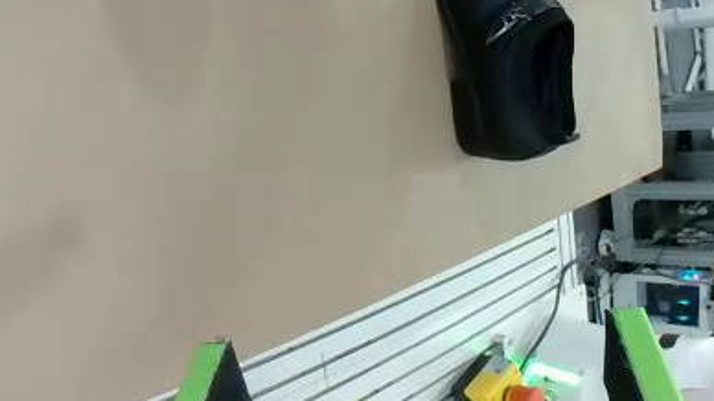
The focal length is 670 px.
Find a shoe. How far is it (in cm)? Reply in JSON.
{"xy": [508, 30], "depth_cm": 54.8}
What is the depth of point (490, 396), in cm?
78.8
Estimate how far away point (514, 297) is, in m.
0.925
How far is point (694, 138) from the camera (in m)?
2.909
